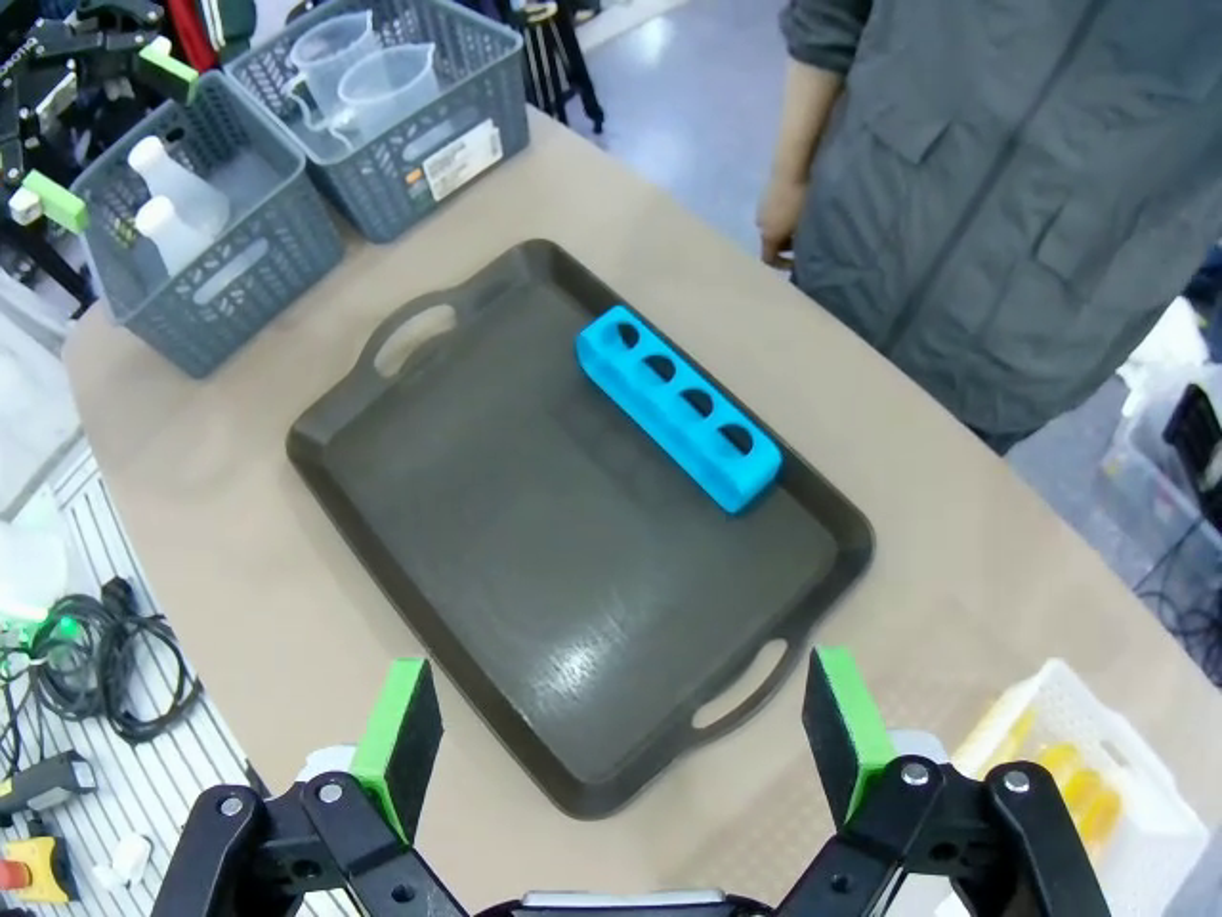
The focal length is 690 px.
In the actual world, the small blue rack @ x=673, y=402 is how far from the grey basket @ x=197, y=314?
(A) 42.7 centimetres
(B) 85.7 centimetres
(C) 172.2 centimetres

(A)

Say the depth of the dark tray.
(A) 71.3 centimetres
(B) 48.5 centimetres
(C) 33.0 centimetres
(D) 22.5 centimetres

(B)

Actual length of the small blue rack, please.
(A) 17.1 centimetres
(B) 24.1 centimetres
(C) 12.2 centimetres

(A)

